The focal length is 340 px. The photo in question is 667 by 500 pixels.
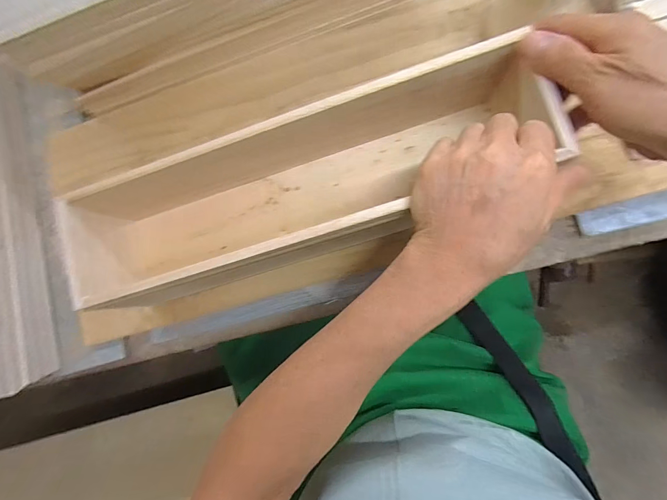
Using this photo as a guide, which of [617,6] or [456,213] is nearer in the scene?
[456,213]

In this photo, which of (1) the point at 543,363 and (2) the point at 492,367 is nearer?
(2) the point at 492,367

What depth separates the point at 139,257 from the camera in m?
0.340

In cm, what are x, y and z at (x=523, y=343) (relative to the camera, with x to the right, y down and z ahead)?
(20.1, 9.8, 35.6)

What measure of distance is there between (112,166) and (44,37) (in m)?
0.124

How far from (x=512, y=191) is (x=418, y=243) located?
2.40 inches

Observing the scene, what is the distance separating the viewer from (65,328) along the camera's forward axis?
397 millimetres

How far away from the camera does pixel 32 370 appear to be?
34.7 cm

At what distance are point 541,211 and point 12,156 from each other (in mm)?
534

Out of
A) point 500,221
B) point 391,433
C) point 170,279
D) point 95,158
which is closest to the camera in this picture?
point 500,221

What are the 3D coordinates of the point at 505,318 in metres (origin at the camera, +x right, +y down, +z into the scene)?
(0.186, 0.074, 0.366)

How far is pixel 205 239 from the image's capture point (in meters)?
0.353

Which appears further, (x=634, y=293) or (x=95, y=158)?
(x=634, y=293)

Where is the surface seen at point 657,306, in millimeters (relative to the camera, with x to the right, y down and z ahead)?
(865, 150, 903)

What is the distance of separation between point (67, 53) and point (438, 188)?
0.349 m

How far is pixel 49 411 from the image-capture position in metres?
1.295

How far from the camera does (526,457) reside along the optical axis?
11.76 inches

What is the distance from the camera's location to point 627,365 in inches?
35.17

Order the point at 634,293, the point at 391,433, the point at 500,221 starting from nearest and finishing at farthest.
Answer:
the point at 500,221 → the point at 391,433 → the point at 634,293

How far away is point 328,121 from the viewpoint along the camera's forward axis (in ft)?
0.880

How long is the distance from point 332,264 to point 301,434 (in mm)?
159

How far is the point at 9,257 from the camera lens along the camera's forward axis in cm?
35.7

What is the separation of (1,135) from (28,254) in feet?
0.466
